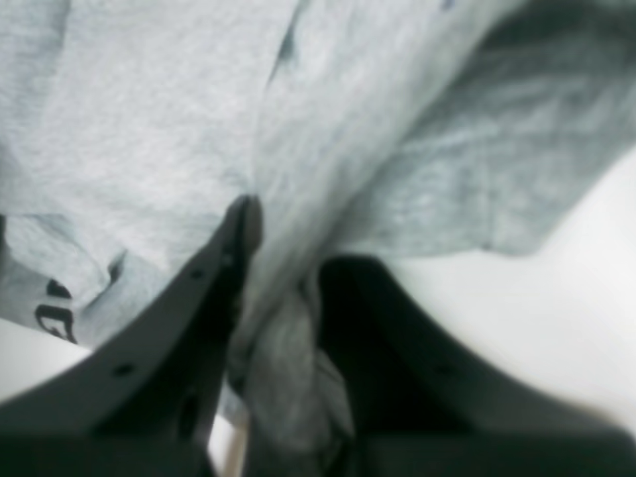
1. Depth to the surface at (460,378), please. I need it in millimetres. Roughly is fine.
about 59 mm
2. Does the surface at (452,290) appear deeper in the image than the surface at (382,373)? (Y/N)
Y
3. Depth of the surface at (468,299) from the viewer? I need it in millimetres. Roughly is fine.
about 112 mm
